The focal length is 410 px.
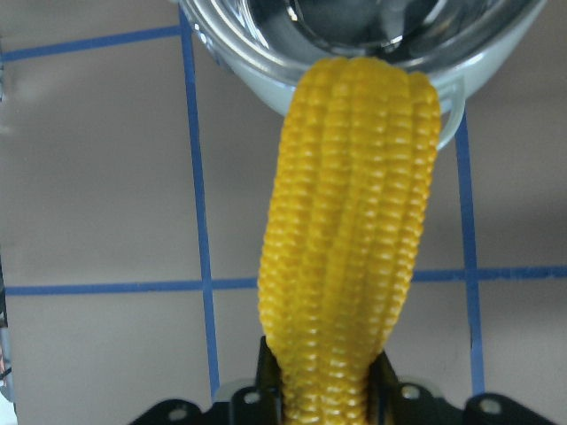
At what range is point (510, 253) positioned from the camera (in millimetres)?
332

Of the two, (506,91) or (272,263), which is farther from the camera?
(506,91)

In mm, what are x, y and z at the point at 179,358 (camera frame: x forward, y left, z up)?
(398, 105, -142)

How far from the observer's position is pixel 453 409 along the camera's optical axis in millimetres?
114

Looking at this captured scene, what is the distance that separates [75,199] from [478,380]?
1.347 ft

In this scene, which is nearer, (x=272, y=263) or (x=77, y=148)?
(x=272, y=263)

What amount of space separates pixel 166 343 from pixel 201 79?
0.255 meters

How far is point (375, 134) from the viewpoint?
0.384 feet

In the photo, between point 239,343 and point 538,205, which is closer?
point 538,205

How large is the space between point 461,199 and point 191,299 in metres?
0.259

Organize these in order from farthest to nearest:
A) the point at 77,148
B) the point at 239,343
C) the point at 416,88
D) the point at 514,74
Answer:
the point at 77,148, the point at 239,343, the point at 514,74, the point at 416,88

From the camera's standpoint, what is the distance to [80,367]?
42.2 cm

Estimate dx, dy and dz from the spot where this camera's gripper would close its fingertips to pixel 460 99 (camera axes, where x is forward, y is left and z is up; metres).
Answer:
(0.087, -0.092, 0.126)

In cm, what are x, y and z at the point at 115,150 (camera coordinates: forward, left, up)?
(40.2, 16.9, 6.1)

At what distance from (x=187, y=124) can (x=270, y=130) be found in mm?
81

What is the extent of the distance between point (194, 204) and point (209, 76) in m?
0.119

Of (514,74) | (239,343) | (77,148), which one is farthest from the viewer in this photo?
(77,148)

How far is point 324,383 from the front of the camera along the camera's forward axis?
0.120 m

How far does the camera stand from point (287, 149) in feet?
0.417

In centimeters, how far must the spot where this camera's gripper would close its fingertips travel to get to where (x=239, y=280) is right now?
22.8

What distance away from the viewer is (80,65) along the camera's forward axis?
1.334 feet

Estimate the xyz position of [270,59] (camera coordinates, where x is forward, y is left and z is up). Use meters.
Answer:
(0.242, 0.010, 0.090)

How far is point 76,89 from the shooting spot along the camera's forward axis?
1.341 ft

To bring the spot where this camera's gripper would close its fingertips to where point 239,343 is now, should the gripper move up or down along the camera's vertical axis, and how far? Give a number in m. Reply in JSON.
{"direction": "down", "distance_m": 0.066}

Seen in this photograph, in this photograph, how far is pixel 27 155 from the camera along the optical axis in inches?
16.68

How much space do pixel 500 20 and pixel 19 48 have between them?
44.5 centimetres

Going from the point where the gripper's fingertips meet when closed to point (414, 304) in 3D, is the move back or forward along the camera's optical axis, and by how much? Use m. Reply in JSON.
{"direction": "forward", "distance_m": 0.189}
